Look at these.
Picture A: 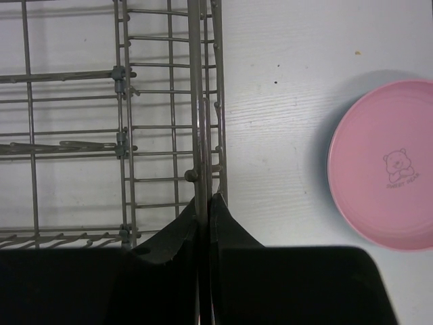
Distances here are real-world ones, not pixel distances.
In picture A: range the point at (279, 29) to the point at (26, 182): 0.378 metres
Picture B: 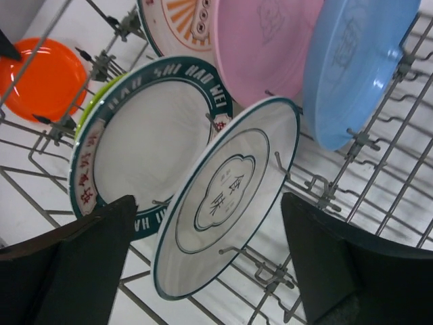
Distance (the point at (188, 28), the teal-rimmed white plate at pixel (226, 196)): 0.194 metres
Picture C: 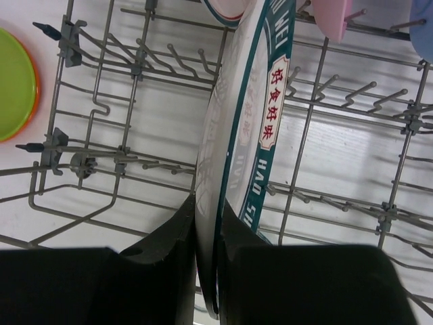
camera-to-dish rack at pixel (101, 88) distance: 0.338 metres
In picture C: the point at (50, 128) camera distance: 0.315 metres
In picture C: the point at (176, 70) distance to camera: 0.328 metres
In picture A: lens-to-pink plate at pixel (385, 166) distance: 0.320 metres
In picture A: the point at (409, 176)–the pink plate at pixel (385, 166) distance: 0.033 metres
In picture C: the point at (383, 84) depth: 0.306 metres
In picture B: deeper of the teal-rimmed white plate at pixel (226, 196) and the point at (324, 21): The teal-rimmed white plate at pixel (226, 196)
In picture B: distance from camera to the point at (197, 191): 0.192 metres
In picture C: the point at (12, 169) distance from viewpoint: 0.354 metres
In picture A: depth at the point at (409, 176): 0.321 metres
